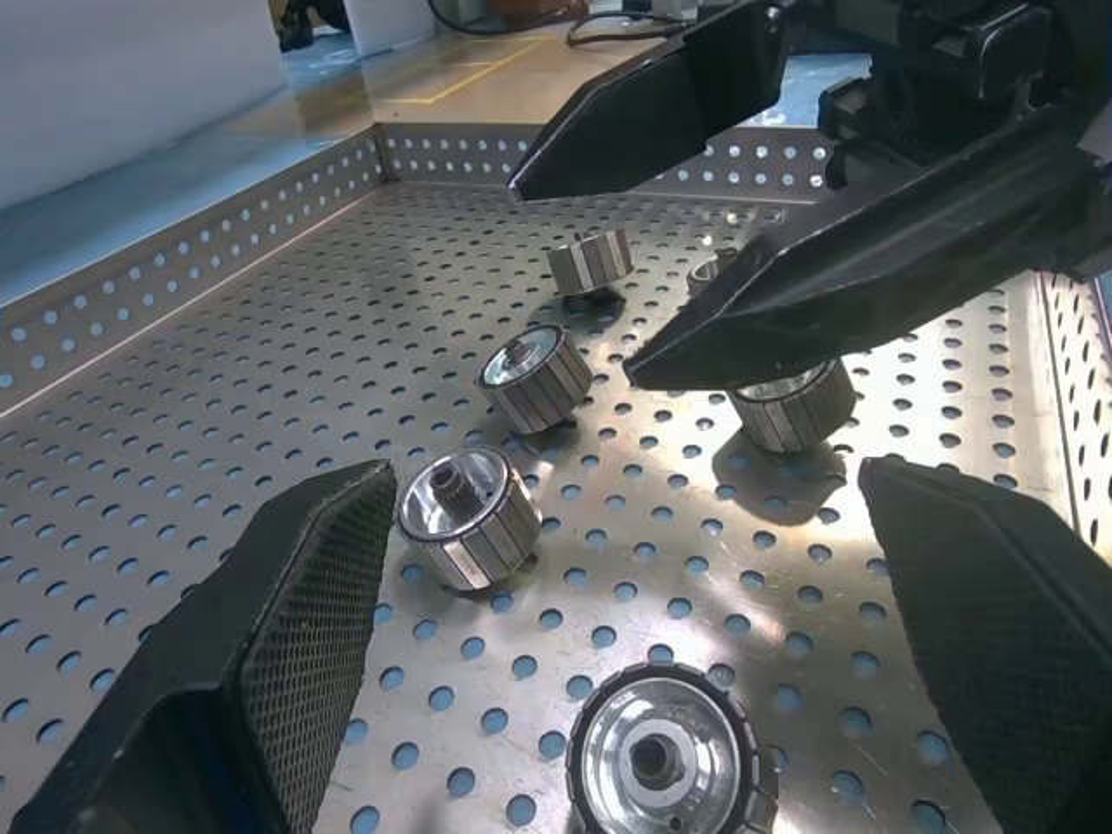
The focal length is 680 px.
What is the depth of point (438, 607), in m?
0.188
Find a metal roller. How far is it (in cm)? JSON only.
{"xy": [534, 381], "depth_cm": 22.3}
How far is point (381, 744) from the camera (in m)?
0.156
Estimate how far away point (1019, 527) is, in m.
0.072
